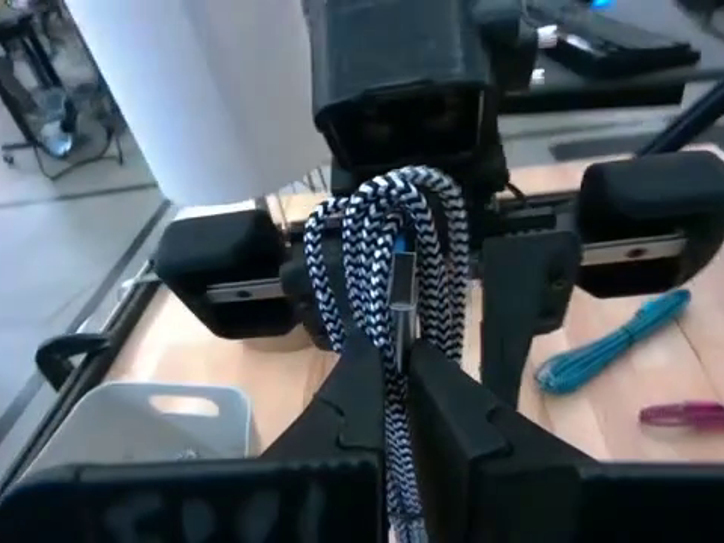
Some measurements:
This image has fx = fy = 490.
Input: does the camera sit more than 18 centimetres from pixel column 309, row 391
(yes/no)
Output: Yes.
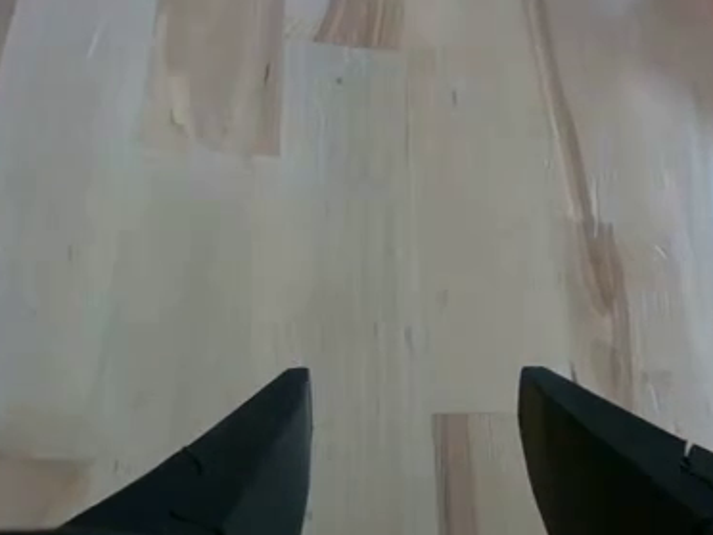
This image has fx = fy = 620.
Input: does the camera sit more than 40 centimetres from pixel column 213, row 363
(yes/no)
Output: No.
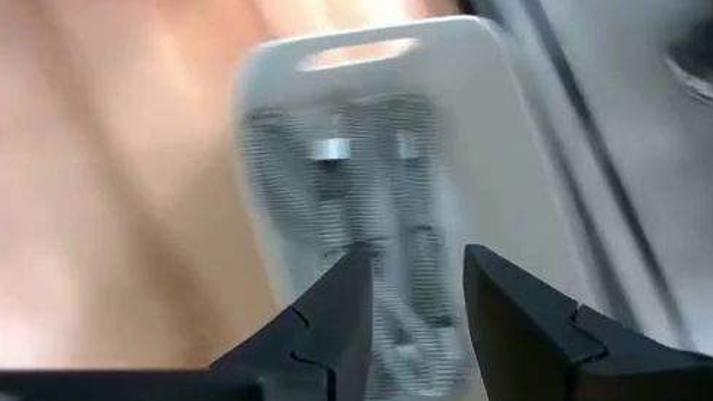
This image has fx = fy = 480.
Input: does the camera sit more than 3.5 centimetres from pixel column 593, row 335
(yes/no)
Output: Yes.
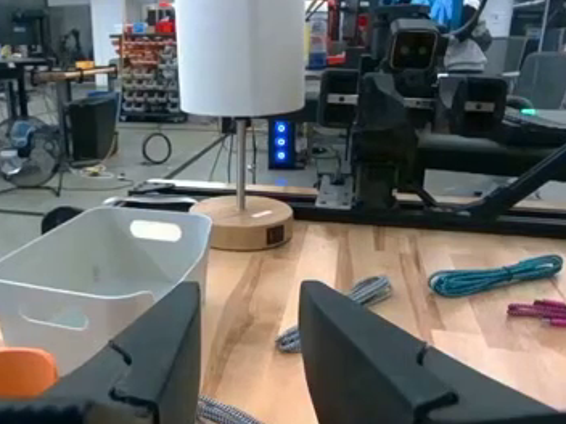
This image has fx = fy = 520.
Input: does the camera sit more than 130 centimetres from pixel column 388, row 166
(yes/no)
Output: No.
